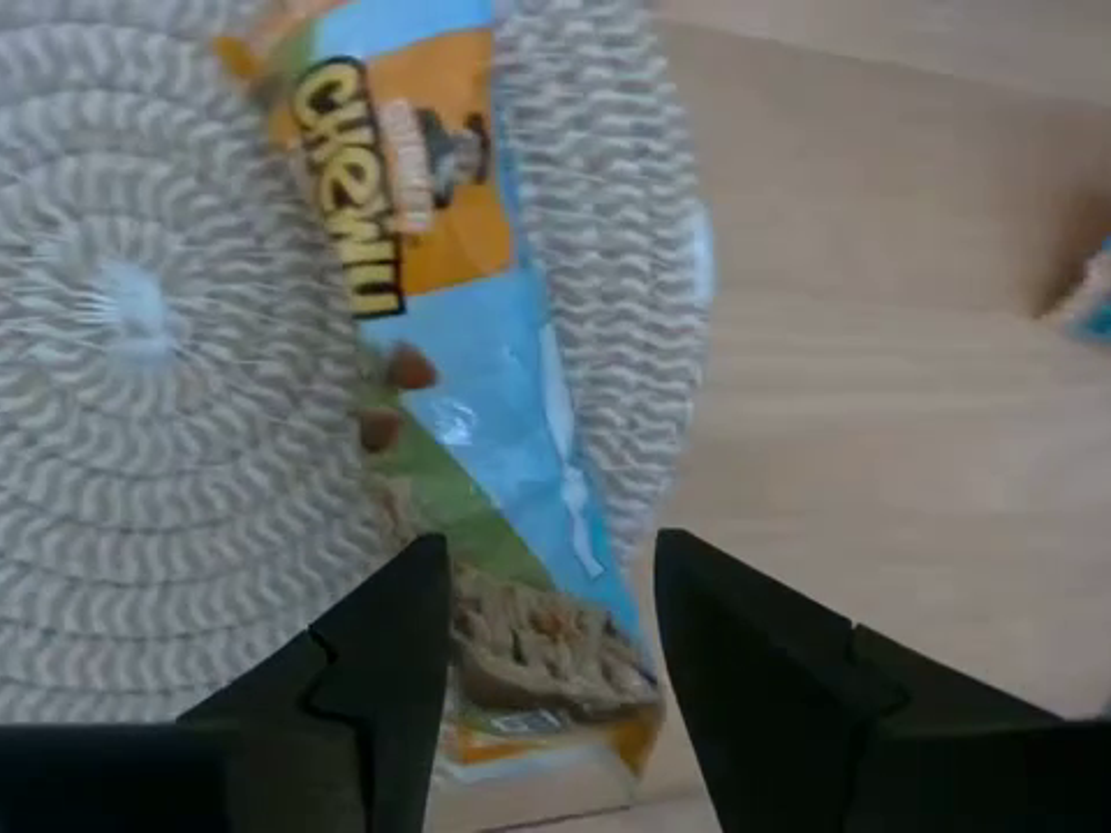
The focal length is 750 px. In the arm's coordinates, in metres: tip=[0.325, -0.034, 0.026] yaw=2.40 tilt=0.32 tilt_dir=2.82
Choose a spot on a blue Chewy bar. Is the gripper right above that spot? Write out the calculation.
Blue Chewy bar: pixel (459, 392)
Where the gripper would land: (539, 547)
Offset right in the picture ≈ -0.010 m
Offset up in the picture ≈ 0.023 m
Picture right, in the arm's axes = (cos(yaw), sin(yaw)) = (cos(2.40), sin(2.40)) = (-0.737, 0.675)
Picture up, in the arm's axes = (-sin(yaw), cos(yaw)) = (-0.675, -0.737)
Move = offset right × picture right + offset up × picture up = -0.010 × (-0.737, 0.675) + 0.023 × (-0.675, -0.737) = (-0.008, -0.024) m
New position = tip + move = (0.325, -0.034) + (-0.008, -0.024) = (0.317, -0.058) m
Distance to move = √((-0.008)² + (-0.024)²) = 0.025 m
Lined up (within 0.02 m)? 0.025 ≥ 0.02, so no
